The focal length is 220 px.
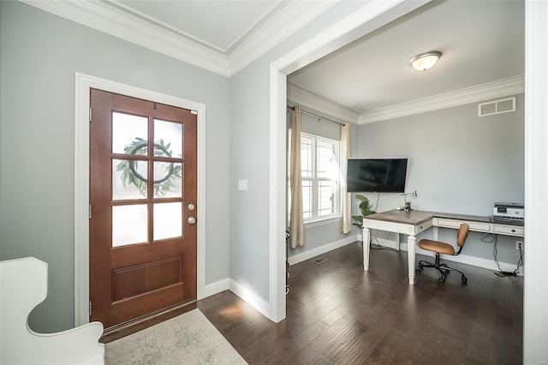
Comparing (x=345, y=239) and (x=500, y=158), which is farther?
(x=345, y=239)

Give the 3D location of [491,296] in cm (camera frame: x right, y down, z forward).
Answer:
(263, 137, 261)

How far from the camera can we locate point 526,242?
972mm

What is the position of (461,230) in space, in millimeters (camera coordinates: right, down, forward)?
(2530, 654, 2922)

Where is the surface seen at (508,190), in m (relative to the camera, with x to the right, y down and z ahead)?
(3.57, 0.12, 3.29)

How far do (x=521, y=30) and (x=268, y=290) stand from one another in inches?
140

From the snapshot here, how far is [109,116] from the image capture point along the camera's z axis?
1.98 meters

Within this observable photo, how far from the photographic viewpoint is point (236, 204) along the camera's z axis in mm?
2662

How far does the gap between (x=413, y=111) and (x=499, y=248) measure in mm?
2649

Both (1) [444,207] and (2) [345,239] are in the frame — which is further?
(2) [345,239]

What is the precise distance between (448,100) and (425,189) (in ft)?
5.27

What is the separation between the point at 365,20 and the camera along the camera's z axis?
1.50m

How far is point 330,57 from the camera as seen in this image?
262cm

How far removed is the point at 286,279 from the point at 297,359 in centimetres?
77

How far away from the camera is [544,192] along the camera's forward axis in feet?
2.97

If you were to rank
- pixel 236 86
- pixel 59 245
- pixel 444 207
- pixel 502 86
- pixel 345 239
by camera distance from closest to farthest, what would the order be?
pixel 59 245, pixel 236 86, pixel 502 86, pixel 444 207, pixel 345 239

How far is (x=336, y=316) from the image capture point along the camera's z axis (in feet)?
7.24

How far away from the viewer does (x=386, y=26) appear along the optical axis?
212 cm

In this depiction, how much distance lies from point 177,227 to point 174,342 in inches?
41.1

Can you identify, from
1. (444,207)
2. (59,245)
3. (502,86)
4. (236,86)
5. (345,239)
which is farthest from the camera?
(345,239)

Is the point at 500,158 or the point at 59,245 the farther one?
the point at 500,158

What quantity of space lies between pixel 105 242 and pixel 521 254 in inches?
209

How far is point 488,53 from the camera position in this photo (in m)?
2.53
